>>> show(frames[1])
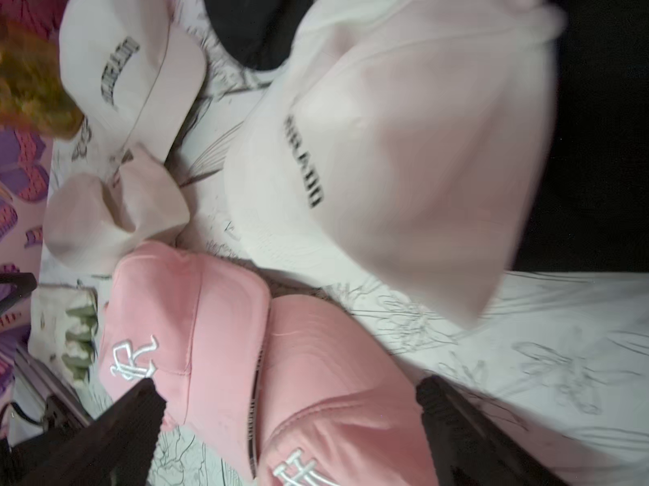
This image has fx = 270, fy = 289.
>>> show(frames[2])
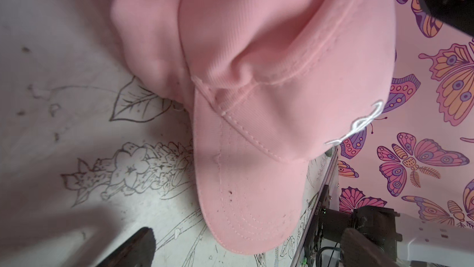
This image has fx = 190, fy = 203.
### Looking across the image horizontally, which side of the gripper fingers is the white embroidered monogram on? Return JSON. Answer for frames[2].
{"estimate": "right"}

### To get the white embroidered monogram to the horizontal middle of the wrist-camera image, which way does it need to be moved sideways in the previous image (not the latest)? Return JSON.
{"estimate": "right"}

